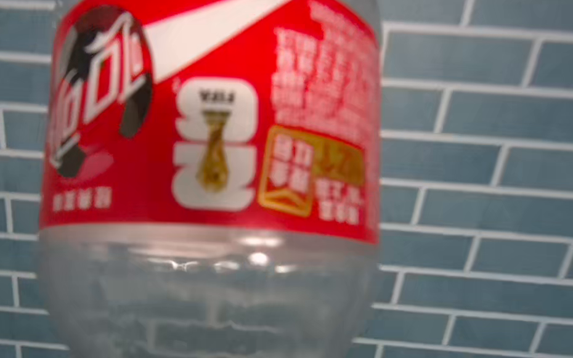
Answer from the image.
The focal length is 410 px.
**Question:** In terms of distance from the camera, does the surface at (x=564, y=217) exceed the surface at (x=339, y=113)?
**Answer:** yes

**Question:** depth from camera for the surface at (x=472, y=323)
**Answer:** Close to 0.482 m.

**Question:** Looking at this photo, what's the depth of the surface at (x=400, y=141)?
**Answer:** Estimated at 0.422 m.

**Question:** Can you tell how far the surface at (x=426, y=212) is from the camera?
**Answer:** Estimated at 0.444 m.

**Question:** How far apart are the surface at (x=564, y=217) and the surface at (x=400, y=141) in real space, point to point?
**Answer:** Roughly 0.176 m.

